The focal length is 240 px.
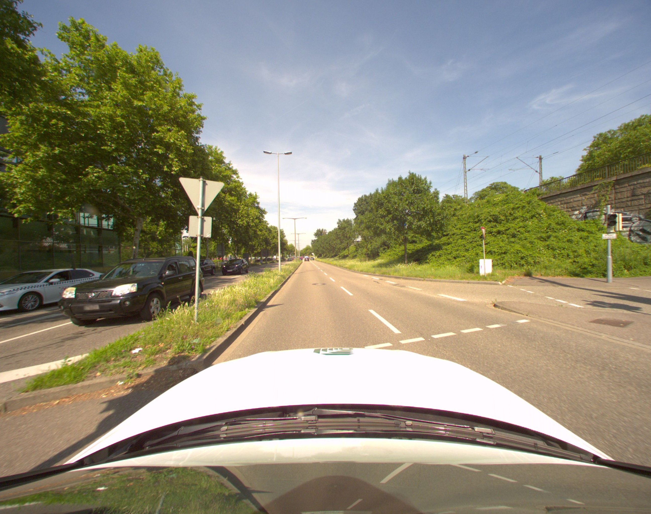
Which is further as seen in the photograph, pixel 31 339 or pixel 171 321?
pixel 31 339

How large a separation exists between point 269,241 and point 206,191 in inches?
2400

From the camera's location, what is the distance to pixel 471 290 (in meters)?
10.2

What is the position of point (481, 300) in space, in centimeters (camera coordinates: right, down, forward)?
(479, 141, 768)

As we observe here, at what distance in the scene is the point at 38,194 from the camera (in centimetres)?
1425

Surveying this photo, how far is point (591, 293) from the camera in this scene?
8.63m

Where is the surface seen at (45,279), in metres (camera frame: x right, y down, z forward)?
(-10.77, 0.89, 9.22)

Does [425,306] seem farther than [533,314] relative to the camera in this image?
Yes

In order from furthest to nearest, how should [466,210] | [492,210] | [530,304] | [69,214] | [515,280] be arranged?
[466,210] → [492,210] → [69,214] → [515,280] → [530,304]

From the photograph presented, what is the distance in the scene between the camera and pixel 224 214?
107 feet

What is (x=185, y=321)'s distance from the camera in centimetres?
429

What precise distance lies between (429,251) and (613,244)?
11.4m

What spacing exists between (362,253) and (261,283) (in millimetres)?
38716

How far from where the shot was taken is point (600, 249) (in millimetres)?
13640

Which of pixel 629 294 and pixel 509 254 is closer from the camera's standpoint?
pixel 629 294

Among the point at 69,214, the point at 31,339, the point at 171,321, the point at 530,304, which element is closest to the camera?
the point at 171,321

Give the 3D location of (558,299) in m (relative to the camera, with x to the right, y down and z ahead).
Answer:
(7.28, 1.37, 7.75)

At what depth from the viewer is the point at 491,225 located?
2136 cm

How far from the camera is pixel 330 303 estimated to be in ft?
25.0

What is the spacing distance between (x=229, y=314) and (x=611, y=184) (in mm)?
26351

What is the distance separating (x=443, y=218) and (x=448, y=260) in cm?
338

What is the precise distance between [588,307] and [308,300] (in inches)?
307

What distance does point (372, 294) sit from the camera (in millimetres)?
9466
